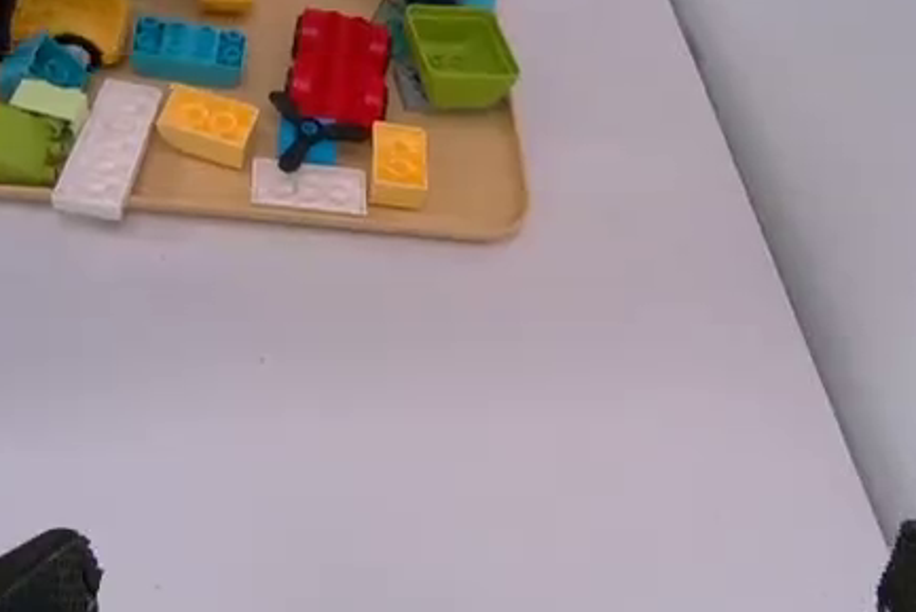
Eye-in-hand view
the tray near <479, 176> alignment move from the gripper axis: 1.1cm left / 10.6cm down.
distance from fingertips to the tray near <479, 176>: 44.5cm.
